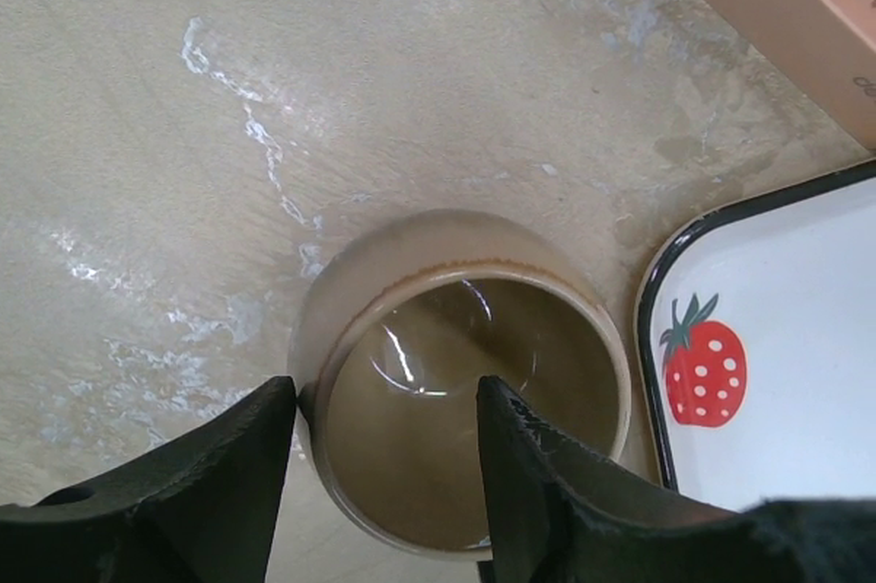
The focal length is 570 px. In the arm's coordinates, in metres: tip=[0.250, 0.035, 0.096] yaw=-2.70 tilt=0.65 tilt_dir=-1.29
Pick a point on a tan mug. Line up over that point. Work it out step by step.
Tan mug: at (446, 298)
Where the gripper would land: (371, 328)
Gap right in the picture: about 0.027 m
Gap up in the picture: about 0.011 m
Picture right, in the arm's axes = (cos(yaw), sin(yaw)) = (cos(-2.70), sin(-2.70)) = (-0.904, -0.427)
Picture up, in the arm's axes = (-sin(yaw), cos(yaw)) = (0.427, -0.904)
Move = gap right * picture right + gap up * picture up = 0.027 * (-0.904, -0.427) + 0.011 * (0.427, -0.904) = (-0.020, -0.021) m
New position = tip + move = (0.250, 0.035) + (-0.020, -0.021) = (0.230, 0.014) m
Length of the move = sqrt((-0.020)^2 + (-0.021)^2) = 0.029 m
Lined up before moving (within 0.02 m)? 0.029 >= 0.02, so no
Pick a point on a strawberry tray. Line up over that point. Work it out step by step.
Strawberry tray: at (757, 305)
Where the gripper would land: (371, 328)
Gap right in the picture: about 0.168 m
Gap up in the picture: about 0.001 m
Picture right, in the arm's axes = (cos(yaw), sin(yaw)) = (cos(-2.70), sin(-2.70)) = (-0.904, -0.427)
Picture up, in the arm's axes = (-sin(yaw), cos(yaw)) = (0.427, -0.904)
Move = gap right * picture right + gap up * picture up = 0.168 * (-0.904, -0.427) + 0.001 * (0.427, -0.904) = (-0.151, -0.073) m
New position = tip + move = (0.250, 0.035) + (-0.151, -0.073) = (0.099, -0.038) m
Length of the move = sqrt((-0.151)^2 + (-0.073)^2) = 0.168 m
Lined up before moving (within 0.02 m)? 0.168 >= 0.02, so no
